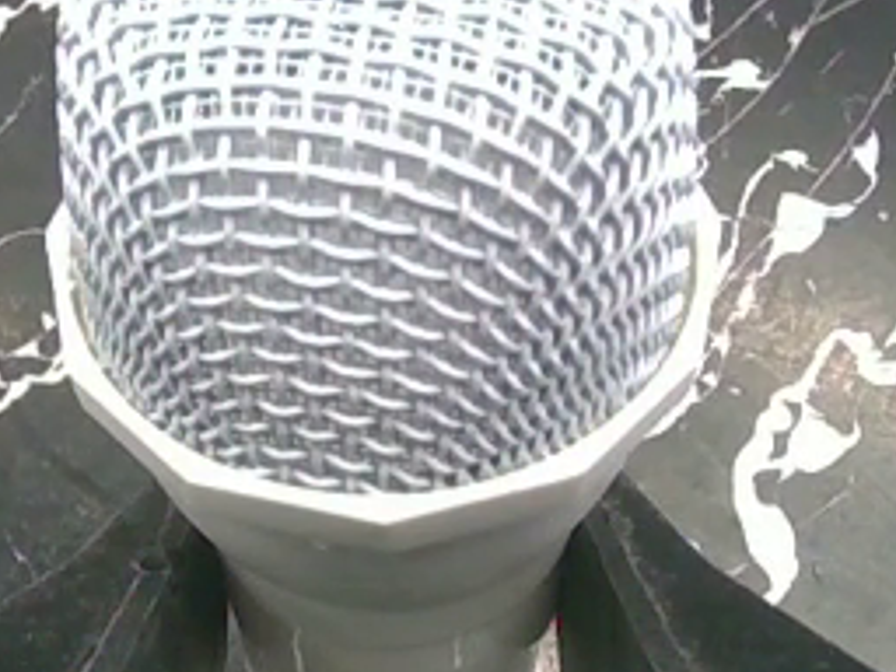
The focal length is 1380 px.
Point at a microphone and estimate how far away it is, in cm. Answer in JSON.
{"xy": [383, 239], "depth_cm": 8.0}
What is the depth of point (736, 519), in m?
0.337
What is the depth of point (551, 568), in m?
0.120
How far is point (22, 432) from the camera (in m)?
0.358
